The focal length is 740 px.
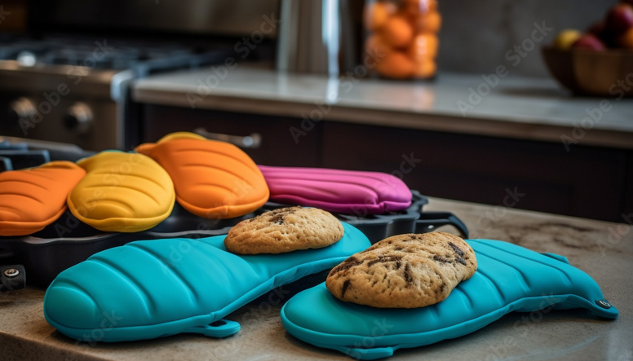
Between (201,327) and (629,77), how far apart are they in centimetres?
151

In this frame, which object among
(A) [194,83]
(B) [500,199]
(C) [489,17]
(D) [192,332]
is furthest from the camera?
(C) [489,17]

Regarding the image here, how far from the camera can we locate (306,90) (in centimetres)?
186

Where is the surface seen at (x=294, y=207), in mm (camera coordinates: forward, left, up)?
(681, 20, -25)

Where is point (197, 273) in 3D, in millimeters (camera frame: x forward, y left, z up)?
(577, 93, -73)

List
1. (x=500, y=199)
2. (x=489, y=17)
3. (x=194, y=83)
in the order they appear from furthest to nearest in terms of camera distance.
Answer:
(x=489, y=17)
(x=194, y=83)
(x=500, y=199)

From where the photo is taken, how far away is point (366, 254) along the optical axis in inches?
23.9

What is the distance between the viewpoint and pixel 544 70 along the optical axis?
2.26 meters

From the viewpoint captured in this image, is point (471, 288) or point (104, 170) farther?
point (104, 170)

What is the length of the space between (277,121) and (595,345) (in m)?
1.23

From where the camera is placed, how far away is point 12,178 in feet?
2.32

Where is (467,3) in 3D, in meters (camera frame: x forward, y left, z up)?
(2.32, -0.46, 0.55)

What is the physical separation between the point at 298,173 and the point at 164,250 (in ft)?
0.87

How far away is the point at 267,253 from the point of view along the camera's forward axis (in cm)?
63

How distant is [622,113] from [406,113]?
457 mm

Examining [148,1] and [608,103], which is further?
[148,1]

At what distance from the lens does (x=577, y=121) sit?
4.99ft

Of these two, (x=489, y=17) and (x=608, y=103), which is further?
(x=489, y=17)

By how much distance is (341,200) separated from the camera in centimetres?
78

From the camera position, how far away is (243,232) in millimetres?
630

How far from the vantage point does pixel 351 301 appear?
569 mm

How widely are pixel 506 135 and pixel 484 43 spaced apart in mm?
842

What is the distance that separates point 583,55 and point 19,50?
5.06 ft
